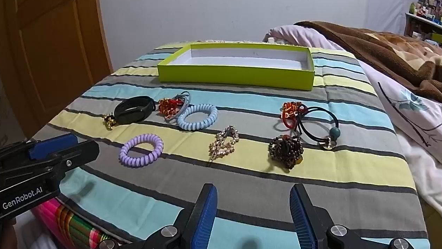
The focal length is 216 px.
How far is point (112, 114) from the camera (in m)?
0.295
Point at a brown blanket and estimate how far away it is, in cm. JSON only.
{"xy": [428, 68], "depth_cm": 51.0}
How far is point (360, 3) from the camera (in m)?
1.463
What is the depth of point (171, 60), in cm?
40.6
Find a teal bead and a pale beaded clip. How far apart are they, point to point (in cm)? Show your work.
Teal bead: pixel (335, 133), depth ≈ 23.3 cm
Pale beaded clip: pixel (223, 142), depth ≈ 23.7 cm
Gap across the image ≈ 12.7 cm
Depth gap = 23.7 - 23.3 = 0.4 cm
Distance = sqrt(gap across the image^2 + depth gap^2) = sqrt(12.7^2 + 0.4^2) = 12.7 cm
